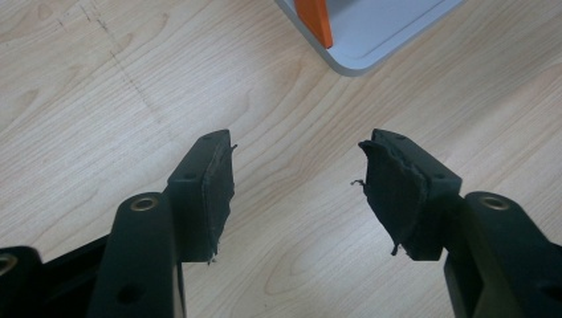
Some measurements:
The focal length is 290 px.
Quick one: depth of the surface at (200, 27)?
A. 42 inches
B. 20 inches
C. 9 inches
C.

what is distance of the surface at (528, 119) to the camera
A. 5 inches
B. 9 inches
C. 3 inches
B.

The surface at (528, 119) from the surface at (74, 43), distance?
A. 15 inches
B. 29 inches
A.

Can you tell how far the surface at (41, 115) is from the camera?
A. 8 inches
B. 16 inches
A.

